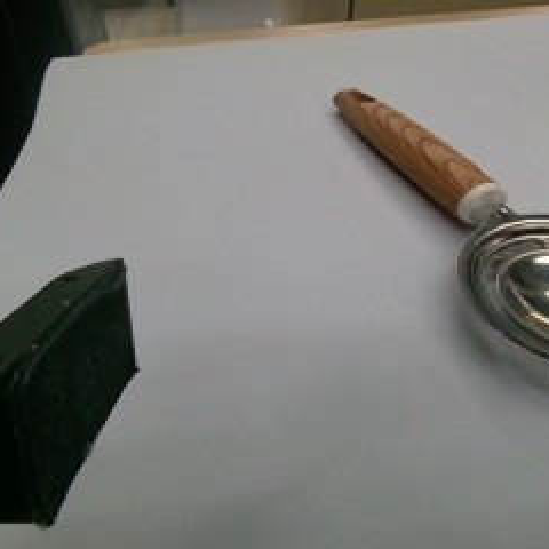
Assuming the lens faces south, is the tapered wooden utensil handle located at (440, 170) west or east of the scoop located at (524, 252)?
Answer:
east
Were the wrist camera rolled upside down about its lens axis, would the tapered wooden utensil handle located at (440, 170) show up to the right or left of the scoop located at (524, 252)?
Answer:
right
